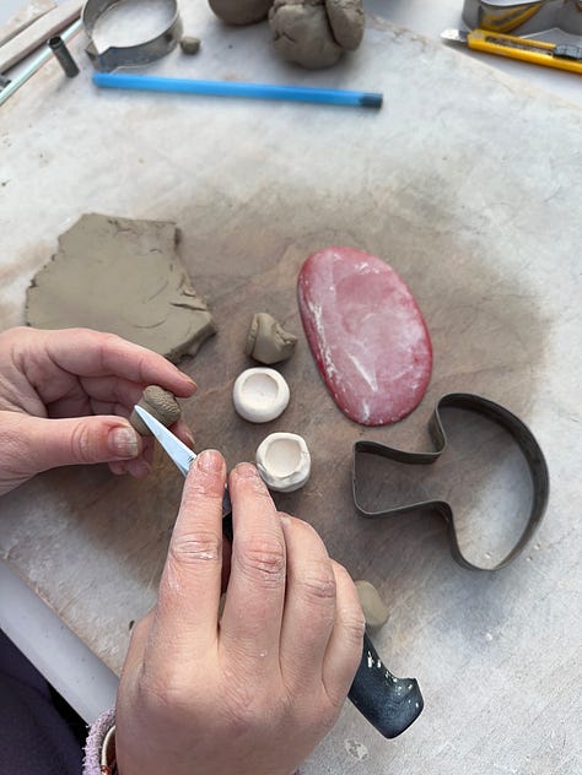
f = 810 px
Between the gray clay scrap at [122, 285] and the blue clay tool at [238, 90], the distance is 15 centimetres.
Between the white ceramic piece at [284, 461] and the metal cookie cutter at [434, 456], the distance is 7 centimetres.
Between the surface at [398, 590] and the surface at [395, 329], the distance is 13 centimetres.
Between the surface at [344, 440] and the surface at [232, 624], the distance is 14 centimetres.
From the lens, the metal cookie cutter at [434, 456] is about 38 centimetres away.
From the viewpoint of this photo, the white ceramic piece at [284, 461] is 39 centimetres away.
